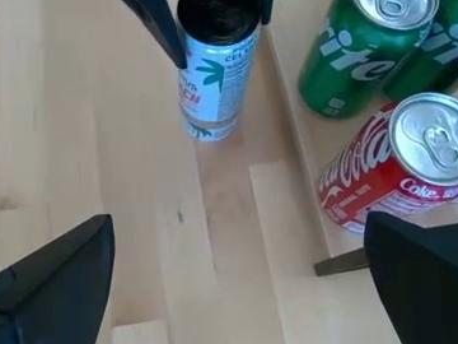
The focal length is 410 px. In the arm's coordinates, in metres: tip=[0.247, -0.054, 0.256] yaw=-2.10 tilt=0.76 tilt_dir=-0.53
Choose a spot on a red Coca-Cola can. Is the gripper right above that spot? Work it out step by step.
Red Coca-Cola can: pixel (414, 158)
Going straight down, the gripper lands at: (207, 308)
Offset right in the image ≈ 0.107 m
Offset up in the image ≈ 0.065 m
Image right, in the arm's axes = (cos(yaw), sin(yaw)) = (cos(-2.10), sin(-2.10)) = (-0.505, -0.863)
Image up, in the arm's axes = (-sin(yaw), cos(yaw)) = (0.863, -0.505)
Move = offset right · image right + offset up · image up = 0.107 · (-0.505, -0.863) + 0.065 · (0.863, -0.505) = (0.002, -0.125) m
Target = tip + move = (0.247, -0.054) + (0.002, -0.125) = (0.249, -0.179) m
Length of the move = √(0.002² + (-0.125)²) = 0.125 m
Lined up (within 0.02 m)? 0.125 ≥ 0.02, so no
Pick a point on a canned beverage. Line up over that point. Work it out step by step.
Canned beverage: pixel (218, 5)
Going straight down, the gripper lands at: (207, 308)
Offset right in the image ≈ 0.002 m
Offset up in the image ≈ 0.174 m
Image right, in the arm's axes = (cos(yaw), sin(yaw)) = (cos(-2.10), sin(-2.10)) = (-0.505, -0.863)
Image up, in the arm's axes = (-sin(yaw), cos(yaw)) = (0.863, -0.505)
Move = offset right · image right + offset up · image up = 0.002 · (-0.505, -0.863) + 0.174 · (0.863, -0.505) = (0.149, -0.090) m
Target = tip + move = (0.247, -0.054) + (0.149, -0.090) = (0.396, -0.144) m
Length of the move = √(0.149² + (-0.090)²) = 0.174 m
Lined up before moving (within 0.02 m)? 0.174 ≥ 0.02, so no
